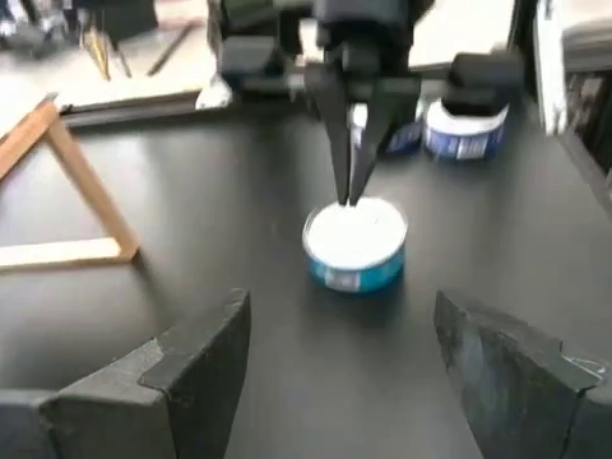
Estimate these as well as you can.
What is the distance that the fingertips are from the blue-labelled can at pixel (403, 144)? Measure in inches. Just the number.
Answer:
15.6
